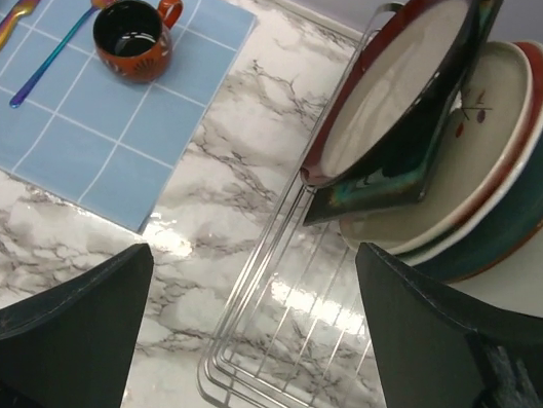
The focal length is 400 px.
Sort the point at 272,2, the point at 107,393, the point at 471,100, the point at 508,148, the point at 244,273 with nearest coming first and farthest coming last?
the point at 107,393
the point at 508,148
the point at 471,100
the point at 244,273
the point at 272,2

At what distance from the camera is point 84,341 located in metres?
0.096

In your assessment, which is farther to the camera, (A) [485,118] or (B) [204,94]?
(B) [204,94]

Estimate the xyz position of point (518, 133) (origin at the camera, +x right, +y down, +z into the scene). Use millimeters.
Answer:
(157, -45, 253)

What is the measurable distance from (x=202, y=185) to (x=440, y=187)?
25.6 cm

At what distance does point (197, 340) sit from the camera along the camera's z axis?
419 millimetres

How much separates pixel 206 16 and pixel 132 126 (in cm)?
16.8

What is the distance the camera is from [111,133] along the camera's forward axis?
18.04 inches

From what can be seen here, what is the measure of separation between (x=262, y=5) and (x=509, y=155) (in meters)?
0.376

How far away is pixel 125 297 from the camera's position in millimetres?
123

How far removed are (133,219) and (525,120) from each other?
0.368 m

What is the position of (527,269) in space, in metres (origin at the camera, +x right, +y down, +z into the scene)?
(0.193, 0.050, 0.303)

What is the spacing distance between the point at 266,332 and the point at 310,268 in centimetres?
8.2

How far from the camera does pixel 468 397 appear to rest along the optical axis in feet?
0.219

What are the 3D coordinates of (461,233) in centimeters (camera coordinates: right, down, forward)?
(12.4, 1.9, 26.3)

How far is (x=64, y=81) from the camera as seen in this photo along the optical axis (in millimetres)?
467

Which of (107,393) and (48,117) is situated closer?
(107,393)

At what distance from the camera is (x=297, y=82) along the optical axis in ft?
1.602

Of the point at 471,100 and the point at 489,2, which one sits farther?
the point at 471,100

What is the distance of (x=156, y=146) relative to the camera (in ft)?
1.505

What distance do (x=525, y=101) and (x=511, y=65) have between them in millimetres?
51

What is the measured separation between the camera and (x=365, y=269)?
5.34 inches

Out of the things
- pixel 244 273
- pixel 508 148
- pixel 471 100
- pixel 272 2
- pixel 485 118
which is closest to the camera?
pixel 508 148
